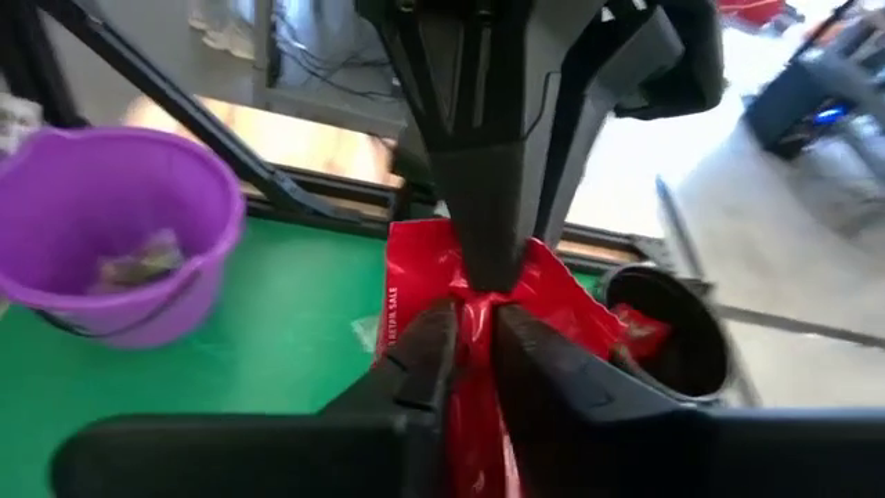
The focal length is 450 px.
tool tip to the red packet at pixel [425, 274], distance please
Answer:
19mm
